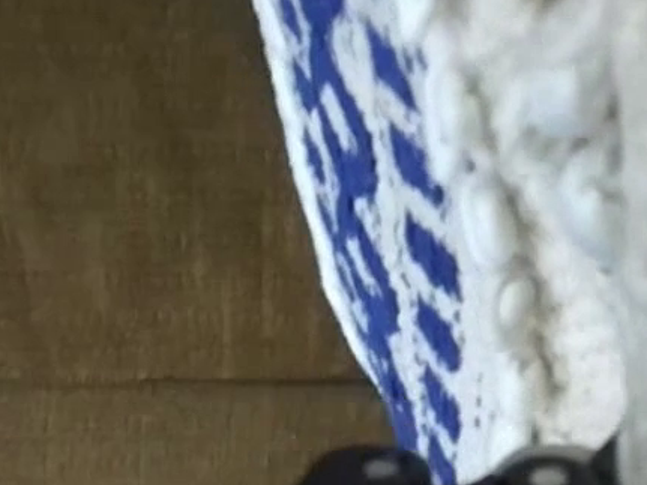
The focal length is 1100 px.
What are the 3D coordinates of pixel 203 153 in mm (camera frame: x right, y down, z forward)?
(-57, -44, 575)

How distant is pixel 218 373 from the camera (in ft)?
2.110

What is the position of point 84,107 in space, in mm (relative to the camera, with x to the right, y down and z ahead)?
(-110, -64, 559)

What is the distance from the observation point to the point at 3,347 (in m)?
0.626

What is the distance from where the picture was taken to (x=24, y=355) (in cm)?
62.9

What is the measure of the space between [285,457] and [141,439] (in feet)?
0.274

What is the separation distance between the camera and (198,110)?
563 mm

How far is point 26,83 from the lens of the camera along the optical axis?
552 millimetres

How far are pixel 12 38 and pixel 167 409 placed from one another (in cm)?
22.4

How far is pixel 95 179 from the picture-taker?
0.579 meters

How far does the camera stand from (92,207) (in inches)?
23.10

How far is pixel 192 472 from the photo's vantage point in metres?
0.677

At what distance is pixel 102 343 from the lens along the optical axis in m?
0.629

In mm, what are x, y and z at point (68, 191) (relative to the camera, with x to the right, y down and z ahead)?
(-123, -24, 582)
